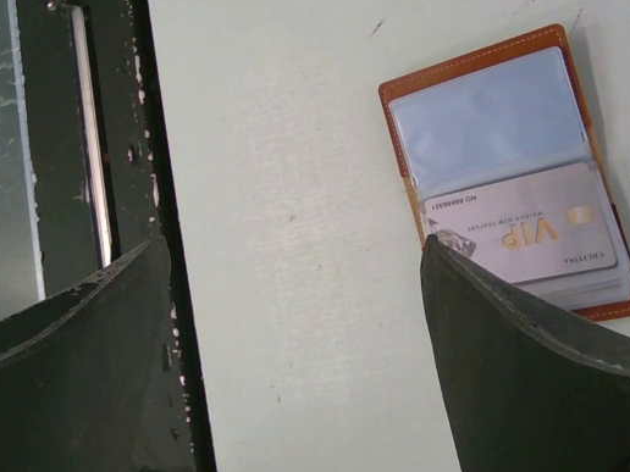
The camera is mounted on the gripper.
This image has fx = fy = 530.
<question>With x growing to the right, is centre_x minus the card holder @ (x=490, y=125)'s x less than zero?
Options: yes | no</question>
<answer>yes</answer>
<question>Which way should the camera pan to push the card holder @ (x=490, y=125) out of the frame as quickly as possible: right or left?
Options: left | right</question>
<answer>left</answer>
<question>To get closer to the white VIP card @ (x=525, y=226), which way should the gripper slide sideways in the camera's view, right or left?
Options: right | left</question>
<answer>right</answer>
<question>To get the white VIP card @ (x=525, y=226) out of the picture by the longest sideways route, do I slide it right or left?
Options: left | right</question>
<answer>left</answer>
